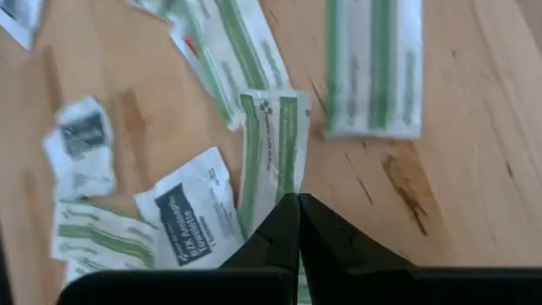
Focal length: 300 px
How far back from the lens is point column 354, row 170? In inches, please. 4.5 inches
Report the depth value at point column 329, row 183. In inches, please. 4.7 inches
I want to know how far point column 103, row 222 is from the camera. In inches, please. 6.5 inches
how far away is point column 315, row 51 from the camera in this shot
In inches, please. 4.8 inches
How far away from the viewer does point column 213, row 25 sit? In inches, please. 5.4 inches
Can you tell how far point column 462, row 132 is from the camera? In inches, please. 4.0 inches
